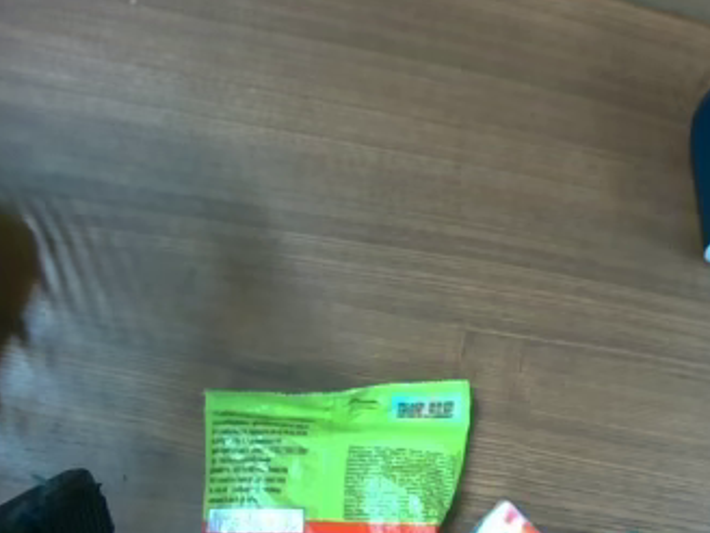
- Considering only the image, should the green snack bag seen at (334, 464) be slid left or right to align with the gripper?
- Right
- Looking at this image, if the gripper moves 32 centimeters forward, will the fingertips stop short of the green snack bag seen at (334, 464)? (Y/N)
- N
